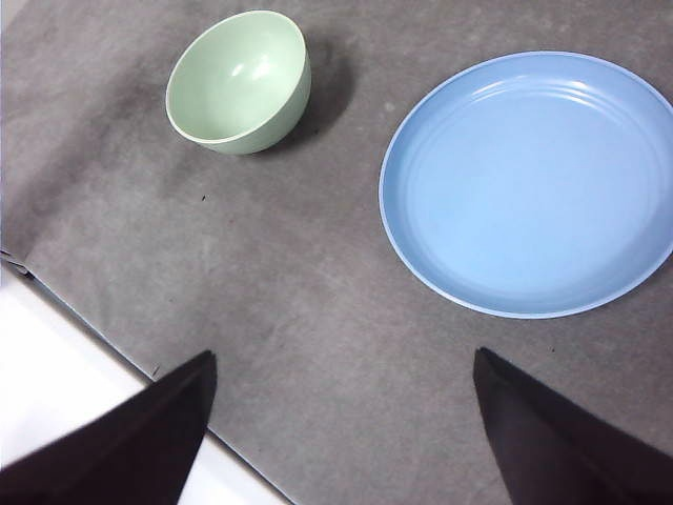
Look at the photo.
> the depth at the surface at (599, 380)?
11.4 inches
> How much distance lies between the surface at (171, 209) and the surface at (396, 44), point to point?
10.2 inches
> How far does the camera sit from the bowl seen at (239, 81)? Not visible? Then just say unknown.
18.3 inches
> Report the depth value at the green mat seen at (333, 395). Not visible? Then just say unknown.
unknown
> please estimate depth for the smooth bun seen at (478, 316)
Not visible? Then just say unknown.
unknown
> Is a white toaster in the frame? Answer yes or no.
no
